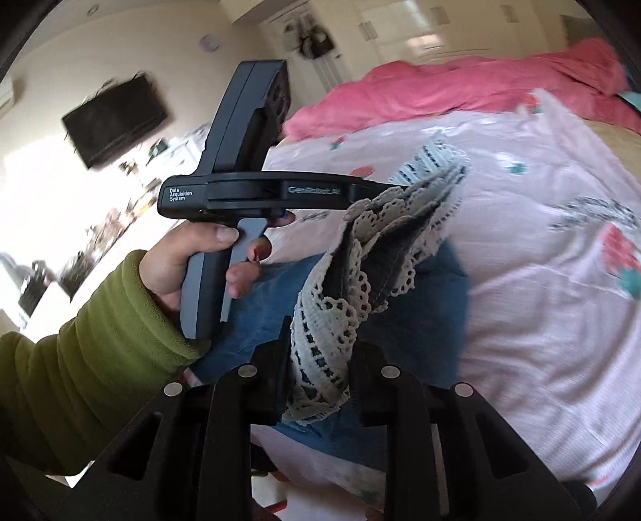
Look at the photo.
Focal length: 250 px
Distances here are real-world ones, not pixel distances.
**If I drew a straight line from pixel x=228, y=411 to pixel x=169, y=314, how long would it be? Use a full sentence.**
The Euclidean distance from pixel x=228, y=411 to pixel x=169, y=314 measures 151 mm.

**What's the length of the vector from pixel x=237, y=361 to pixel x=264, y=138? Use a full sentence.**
The 3D distance between pixel x=237, y=361 and pixel x=264, y=138 comes to 214 mm.

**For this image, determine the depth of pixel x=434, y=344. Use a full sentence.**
The depth of pixel x=434, y=344 is 162 mm.

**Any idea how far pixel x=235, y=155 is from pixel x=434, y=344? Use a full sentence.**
The vector from pixel x=235, y=155 to pixel x=434, y=344 has a length of 186 mm.

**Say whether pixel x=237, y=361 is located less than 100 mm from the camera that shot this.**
No.

